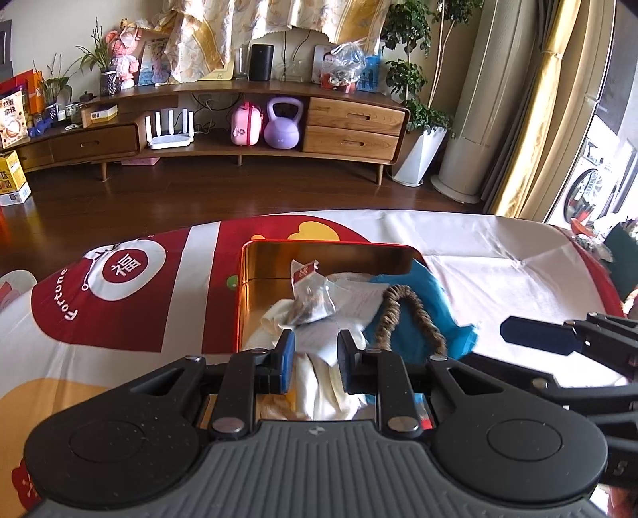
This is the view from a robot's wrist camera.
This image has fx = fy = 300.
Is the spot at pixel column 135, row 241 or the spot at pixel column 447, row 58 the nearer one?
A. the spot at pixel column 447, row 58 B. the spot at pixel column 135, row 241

B

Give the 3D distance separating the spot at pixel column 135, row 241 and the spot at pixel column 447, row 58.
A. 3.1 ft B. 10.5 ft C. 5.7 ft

C

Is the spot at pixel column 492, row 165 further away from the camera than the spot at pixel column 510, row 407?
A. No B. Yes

B

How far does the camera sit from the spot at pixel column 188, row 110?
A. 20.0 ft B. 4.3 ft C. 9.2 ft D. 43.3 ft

B

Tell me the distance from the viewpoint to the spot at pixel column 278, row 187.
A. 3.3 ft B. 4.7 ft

B

